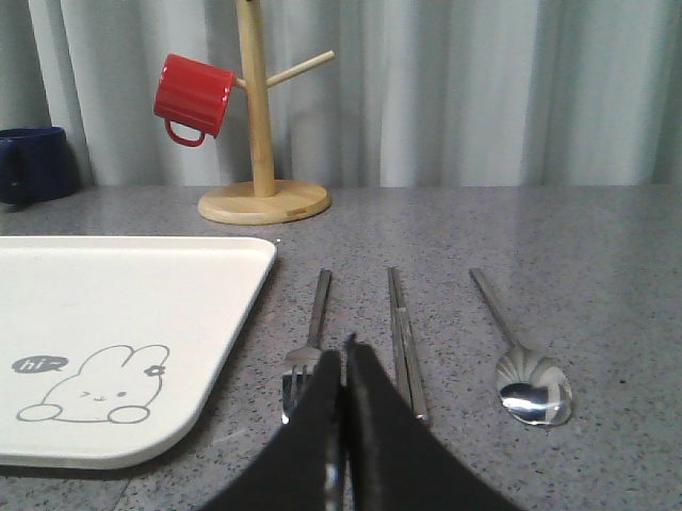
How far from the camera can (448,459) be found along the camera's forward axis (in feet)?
0.24

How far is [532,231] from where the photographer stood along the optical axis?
502mm

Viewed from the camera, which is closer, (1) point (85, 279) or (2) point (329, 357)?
(2) point (329, 357)

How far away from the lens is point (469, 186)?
663 mm

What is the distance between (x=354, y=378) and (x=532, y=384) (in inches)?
8.37

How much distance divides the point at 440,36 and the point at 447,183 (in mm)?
176

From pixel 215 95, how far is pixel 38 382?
320 millimetres

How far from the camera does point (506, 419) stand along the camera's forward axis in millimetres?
257

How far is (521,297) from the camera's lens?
1.234 ft

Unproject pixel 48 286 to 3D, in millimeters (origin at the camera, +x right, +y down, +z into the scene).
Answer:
(-220, 33, 402)

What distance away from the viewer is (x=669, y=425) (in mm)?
251

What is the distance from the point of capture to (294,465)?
0.233 ft

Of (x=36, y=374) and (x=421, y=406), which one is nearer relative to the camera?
(x=421, y=406)

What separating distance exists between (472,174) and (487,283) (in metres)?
0.30

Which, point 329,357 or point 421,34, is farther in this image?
point 421,34

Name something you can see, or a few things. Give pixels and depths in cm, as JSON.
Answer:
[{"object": "steel fork", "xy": [315, 319], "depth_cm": 34.7}]

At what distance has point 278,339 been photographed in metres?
0.33

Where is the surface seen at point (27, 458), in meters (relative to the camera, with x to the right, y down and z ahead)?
(-0.131, 0.091, 0.223)
